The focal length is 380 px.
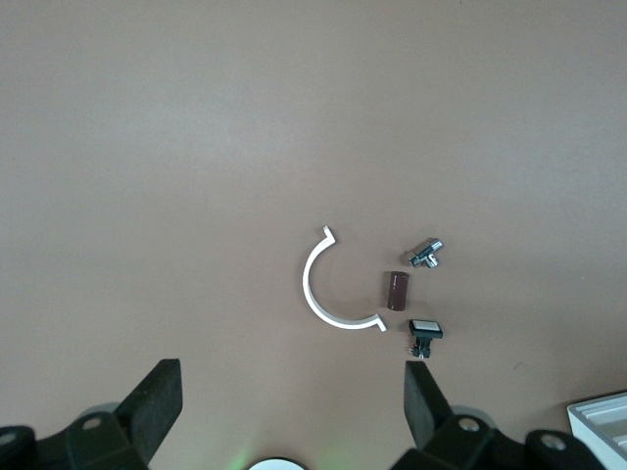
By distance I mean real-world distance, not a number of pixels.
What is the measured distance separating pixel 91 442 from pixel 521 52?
27.62 inches

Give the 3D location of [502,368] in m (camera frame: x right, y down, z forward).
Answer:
(0.324, 0.226, 0.658)

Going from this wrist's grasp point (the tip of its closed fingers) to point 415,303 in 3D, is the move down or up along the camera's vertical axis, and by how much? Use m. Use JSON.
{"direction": "down", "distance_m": 0.047}

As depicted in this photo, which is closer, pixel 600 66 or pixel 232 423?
pixel 600 66

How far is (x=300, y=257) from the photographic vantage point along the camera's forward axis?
2.123 ft

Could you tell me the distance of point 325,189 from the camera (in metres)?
0.63

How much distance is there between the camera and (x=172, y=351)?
685 mm

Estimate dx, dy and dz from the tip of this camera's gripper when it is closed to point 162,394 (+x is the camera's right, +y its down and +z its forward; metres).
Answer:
(-0.044, -0.008, -0.033)

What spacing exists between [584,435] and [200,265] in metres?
0.70

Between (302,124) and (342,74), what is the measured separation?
0.10m

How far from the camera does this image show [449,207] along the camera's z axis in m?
0.62

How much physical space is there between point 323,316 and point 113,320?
0.38m

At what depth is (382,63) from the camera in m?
0.59

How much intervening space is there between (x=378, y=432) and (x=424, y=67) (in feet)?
2.08

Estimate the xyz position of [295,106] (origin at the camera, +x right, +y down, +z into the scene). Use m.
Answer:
(-0.034, -0.214, 0.611)

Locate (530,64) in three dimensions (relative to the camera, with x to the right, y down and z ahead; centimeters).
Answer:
(33.2, -27.2, 58.3)

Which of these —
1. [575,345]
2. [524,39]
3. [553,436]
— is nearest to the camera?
[553,436]

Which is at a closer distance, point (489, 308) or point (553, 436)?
point (553, 436)

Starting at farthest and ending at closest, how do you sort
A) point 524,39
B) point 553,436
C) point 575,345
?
point 575,345 > point 524,39 > point 553,436

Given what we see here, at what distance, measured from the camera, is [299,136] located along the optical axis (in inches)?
24.31

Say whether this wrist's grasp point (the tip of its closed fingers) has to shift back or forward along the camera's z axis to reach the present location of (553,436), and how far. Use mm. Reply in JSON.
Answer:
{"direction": "back", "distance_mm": 66}

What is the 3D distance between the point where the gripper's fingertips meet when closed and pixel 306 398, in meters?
0.57

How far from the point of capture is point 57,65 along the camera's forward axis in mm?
620

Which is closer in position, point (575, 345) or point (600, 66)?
point (600, 66)

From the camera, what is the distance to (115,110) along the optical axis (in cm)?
62.6

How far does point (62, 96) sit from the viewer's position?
62.7 cm

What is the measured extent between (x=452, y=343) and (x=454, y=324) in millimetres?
34
